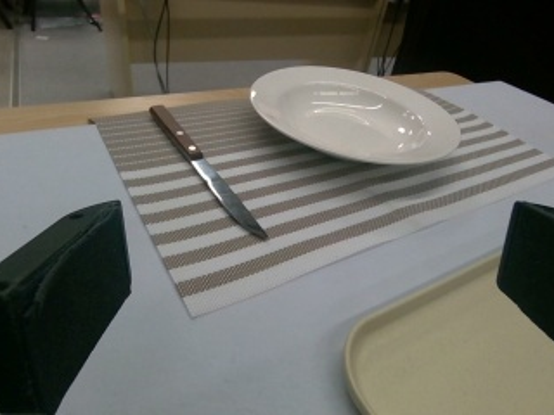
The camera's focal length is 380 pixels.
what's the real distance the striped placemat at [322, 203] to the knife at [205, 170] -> 10.1 cm.
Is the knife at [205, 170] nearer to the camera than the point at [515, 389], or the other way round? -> The point at [515, 389].
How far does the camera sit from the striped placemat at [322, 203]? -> 30.7 cm.
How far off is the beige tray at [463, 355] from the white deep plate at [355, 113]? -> 29.2 cm.
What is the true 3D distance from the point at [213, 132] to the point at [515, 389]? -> 31.1 cm.
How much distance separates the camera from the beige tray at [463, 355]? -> 21.0 cm.
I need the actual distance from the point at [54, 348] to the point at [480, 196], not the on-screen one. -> 36.9 cm.
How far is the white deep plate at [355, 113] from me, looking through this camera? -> 43.0 cm.
